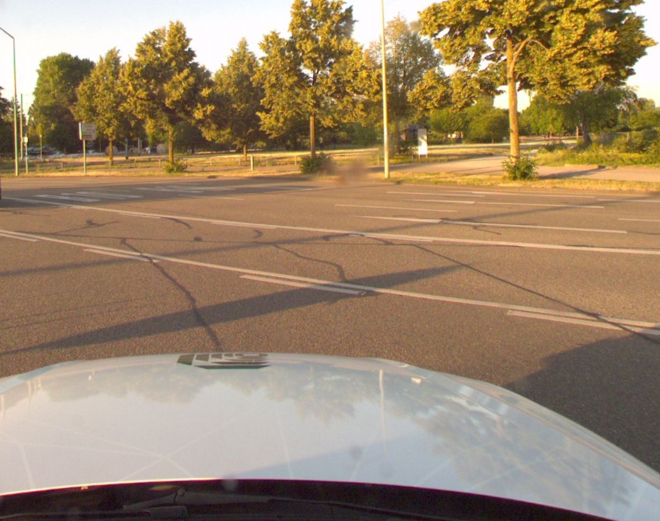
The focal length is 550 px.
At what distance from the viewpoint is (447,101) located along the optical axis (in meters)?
23.6

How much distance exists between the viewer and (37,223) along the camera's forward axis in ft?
34.6

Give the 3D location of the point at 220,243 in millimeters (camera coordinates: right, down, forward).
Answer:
(-1748, -237, 8714)

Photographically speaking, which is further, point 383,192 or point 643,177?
point 643,177

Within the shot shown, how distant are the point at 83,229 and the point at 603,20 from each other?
1978 centimetres

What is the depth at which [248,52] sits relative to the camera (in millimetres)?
38871

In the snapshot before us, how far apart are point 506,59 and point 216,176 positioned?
1477 cm

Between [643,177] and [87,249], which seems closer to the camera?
[87,249]

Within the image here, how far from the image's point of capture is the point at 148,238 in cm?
912

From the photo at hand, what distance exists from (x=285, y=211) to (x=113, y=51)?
36.6m

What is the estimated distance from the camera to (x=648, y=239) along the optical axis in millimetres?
9713

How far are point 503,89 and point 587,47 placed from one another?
4.31m

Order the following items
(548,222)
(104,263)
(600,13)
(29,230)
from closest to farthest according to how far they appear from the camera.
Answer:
(104,263) → (29,230) → (548,222) → (600,13)

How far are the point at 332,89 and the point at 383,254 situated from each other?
19.7 metres

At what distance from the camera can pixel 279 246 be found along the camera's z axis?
8505 mm

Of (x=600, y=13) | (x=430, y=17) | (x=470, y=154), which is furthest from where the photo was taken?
(x=470, y=154)

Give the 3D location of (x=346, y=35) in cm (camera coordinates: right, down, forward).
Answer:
(88, -1100, 2698)

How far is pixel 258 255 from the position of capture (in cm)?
772

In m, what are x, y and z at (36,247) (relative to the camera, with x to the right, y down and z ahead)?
(-4.51, -0.11, 8.00)

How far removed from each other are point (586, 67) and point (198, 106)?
19537 mm

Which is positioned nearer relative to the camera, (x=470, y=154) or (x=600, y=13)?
(x=600, y=13)

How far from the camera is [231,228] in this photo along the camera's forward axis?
404 inches

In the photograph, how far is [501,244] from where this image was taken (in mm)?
9178
